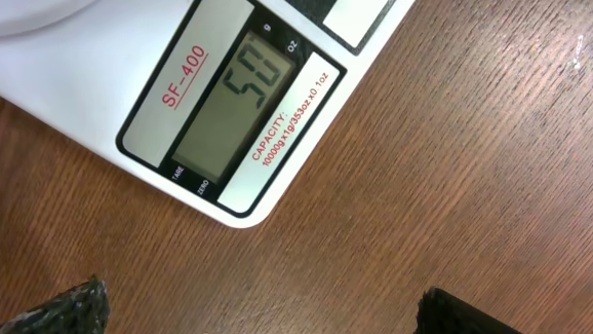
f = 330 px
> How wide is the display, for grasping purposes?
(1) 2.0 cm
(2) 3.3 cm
(1)
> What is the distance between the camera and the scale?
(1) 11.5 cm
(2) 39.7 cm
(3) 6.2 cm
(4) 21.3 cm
(1)
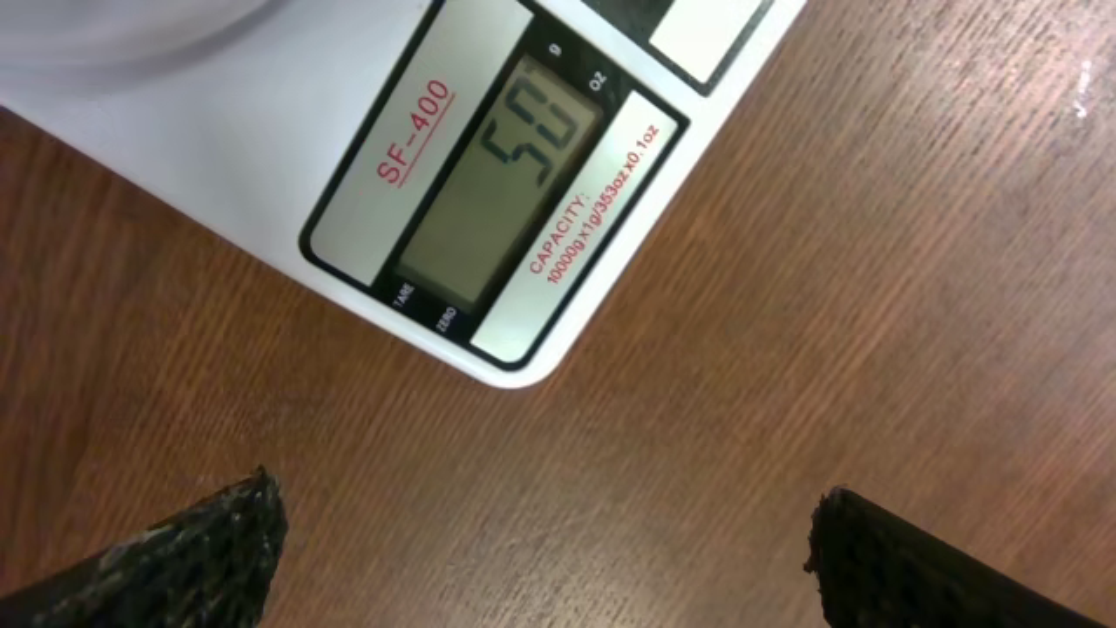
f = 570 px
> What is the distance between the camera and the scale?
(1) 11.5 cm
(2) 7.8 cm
(1)
